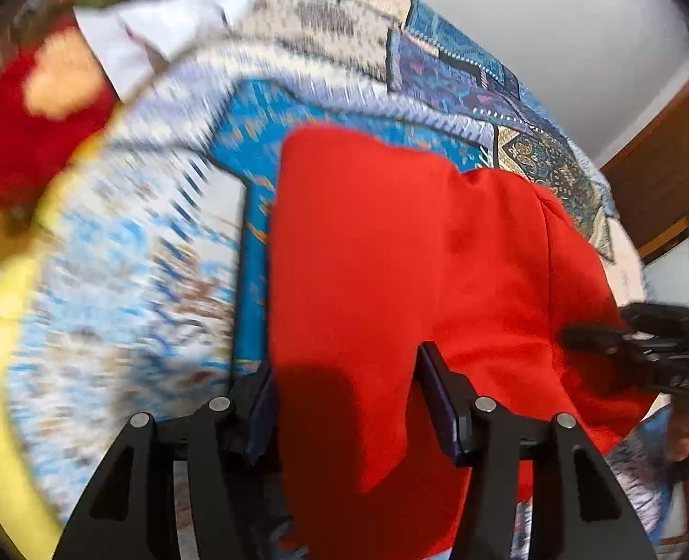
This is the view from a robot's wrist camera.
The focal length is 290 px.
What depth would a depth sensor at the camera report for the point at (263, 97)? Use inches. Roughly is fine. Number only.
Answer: 8
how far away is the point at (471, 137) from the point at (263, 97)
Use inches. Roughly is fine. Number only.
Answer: 8
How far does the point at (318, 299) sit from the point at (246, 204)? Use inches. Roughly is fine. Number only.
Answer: 3
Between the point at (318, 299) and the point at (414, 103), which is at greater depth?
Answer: point at (414, 103)
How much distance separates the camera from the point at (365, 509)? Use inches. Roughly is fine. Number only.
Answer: 3
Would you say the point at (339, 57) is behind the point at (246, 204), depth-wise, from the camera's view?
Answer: yes
